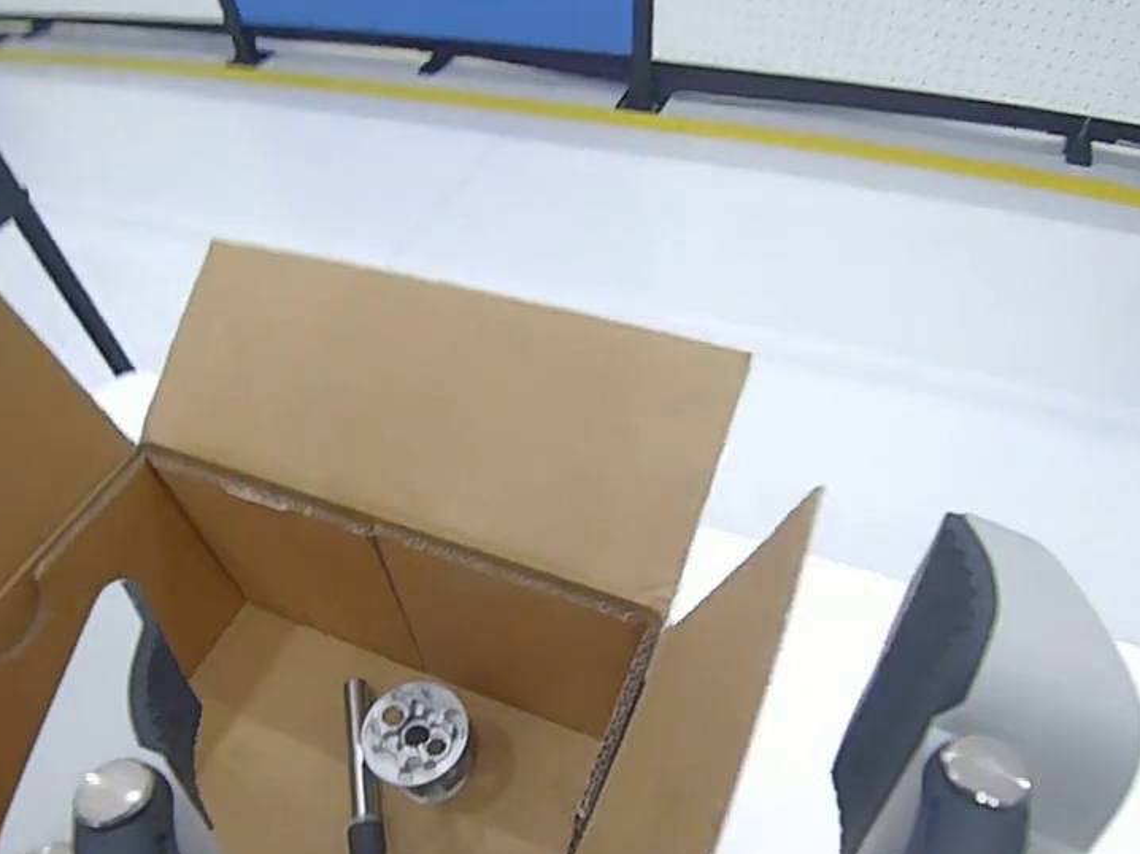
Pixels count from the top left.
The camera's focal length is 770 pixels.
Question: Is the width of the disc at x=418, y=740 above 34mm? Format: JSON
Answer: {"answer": true}

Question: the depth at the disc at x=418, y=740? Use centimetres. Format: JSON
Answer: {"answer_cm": 43.7}

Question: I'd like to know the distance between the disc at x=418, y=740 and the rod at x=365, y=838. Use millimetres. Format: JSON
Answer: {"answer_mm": 55}

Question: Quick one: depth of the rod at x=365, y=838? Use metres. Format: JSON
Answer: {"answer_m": 0.416}

